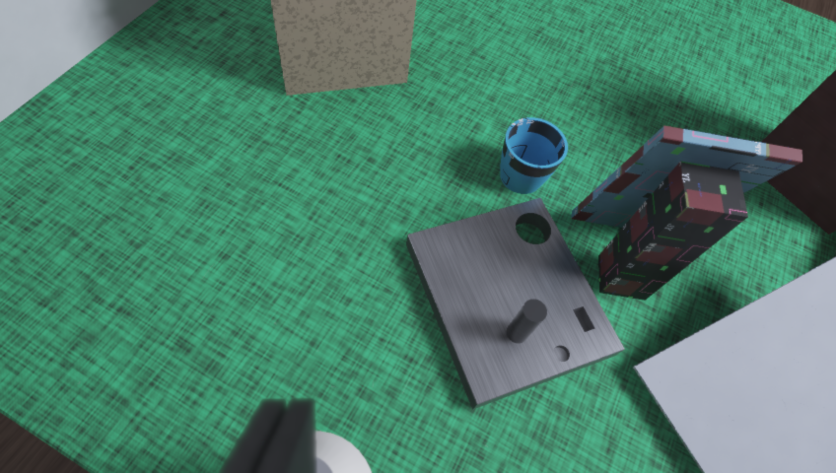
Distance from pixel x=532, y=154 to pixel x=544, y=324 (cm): 18.0
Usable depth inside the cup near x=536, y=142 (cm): 5.0
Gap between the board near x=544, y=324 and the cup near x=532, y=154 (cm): 1.3
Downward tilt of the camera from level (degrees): 60
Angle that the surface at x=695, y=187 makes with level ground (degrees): 0
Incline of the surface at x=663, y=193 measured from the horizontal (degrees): 90
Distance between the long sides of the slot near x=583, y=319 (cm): 1.0
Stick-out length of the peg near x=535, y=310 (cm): 4.9
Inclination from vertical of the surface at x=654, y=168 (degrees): 14
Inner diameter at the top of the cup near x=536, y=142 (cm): 5.2
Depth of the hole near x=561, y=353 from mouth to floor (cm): 0.5
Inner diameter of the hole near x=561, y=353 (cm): 1.3
